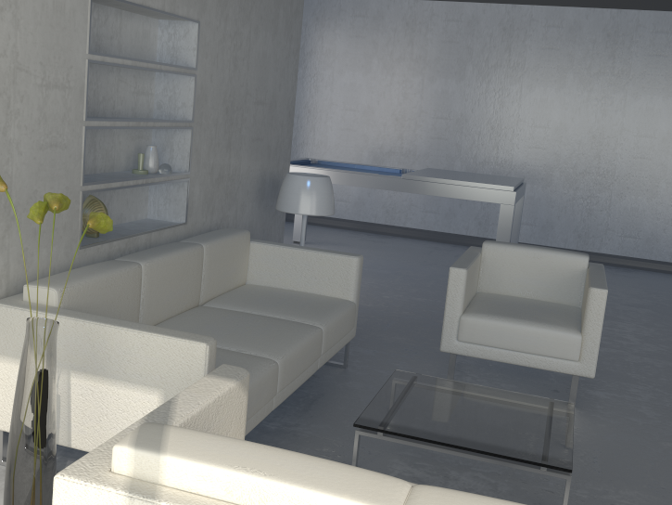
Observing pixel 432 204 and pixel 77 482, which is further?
pixel 432 204

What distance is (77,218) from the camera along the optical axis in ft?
10.3

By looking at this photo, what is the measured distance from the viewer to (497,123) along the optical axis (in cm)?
854

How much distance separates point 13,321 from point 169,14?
5.34ft

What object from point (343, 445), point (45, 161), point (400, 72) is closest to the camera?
point (45, 161)

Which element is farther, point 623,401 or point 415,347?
point 415,347

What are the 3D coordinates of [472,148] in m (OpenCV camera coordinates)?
(1.42, -1.09, 8.65)

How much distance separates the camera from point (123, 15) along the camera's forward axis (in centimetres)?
365

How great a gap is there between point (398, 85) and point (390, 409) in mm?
6066

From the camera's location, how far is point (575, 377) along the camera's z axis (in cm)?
404

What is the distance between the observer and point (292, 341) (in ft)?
11.0

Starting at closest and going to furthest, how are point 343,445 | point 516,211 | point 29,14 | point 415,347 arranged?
point 29,14 < point 343,445 < point 415,347 < point 516,211

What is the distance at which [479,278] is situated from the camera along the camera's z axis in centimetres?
469

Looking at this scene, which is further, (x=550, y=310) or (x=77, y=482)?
(x=550, y=310)

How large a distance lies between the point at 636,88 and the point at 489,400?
5.67 m

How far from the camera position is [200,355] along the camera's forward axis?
248cm

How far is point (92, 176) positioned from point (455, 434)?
1.83 metres

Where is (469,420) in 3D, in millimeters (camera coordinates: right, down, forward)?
(511, 642, 3195)

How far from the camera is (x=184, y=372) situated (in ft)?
8.20

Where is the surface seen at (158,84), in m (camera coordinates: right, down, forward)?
(-0.87, -0.82, 4.00)

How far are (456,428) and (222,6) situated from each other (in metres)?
2.39

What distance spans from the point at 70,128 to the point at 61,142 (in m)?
0.07

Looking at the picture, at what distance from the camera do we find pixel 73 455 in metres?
2.96
